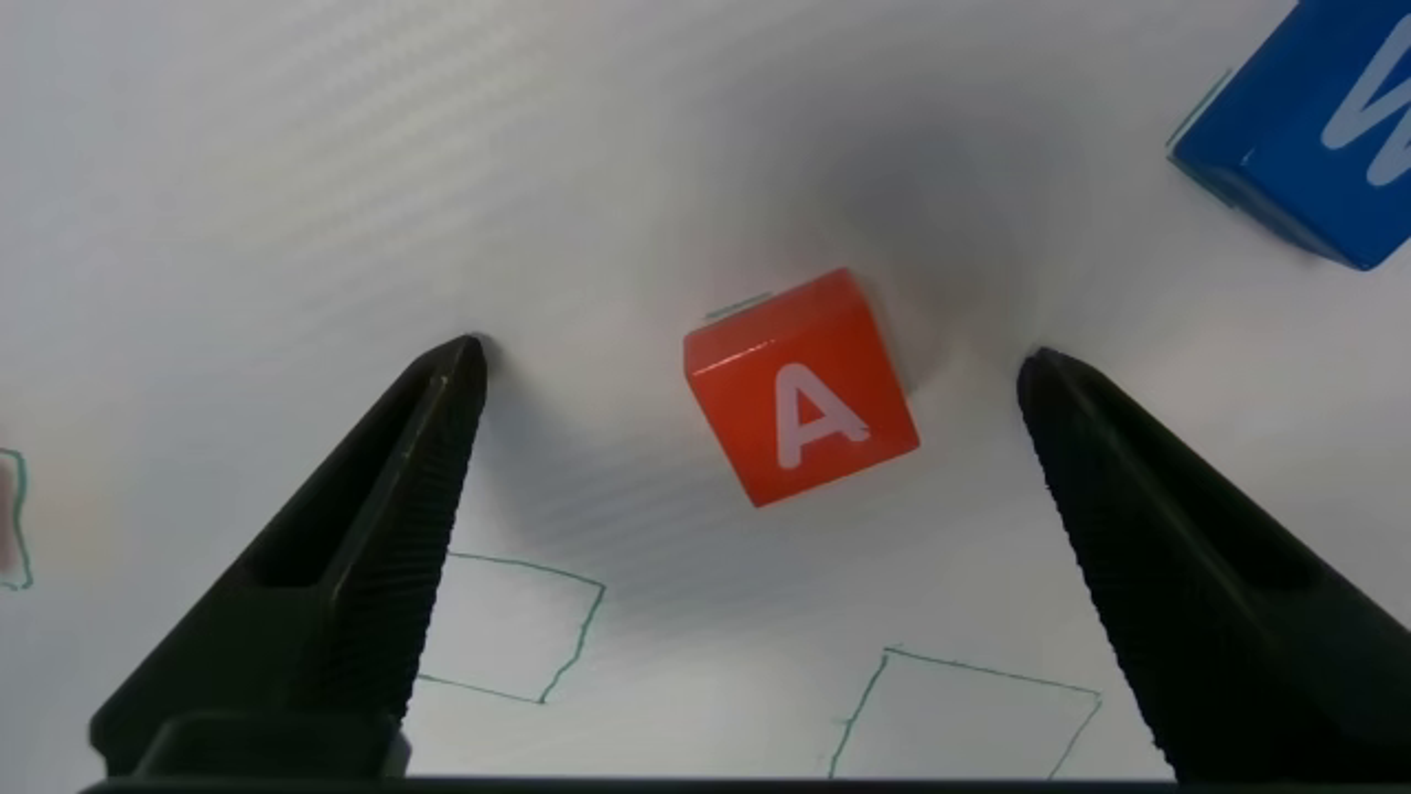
Prompt: Along the viewing direction, how far away is the square near (516, 607)?
Response: 151 mm.

Prompt: Give your best guess for how wide the block near (790, 376) is.
Response: 29 mm.

